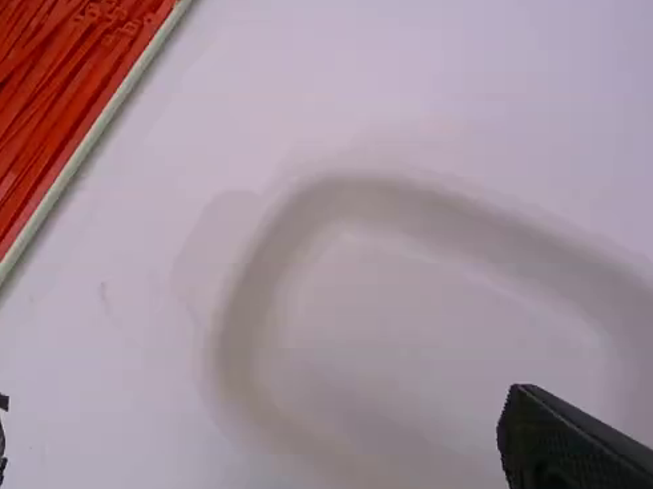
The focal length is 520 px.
range to the white dish at <240, 300> from gripper tips	0.14m
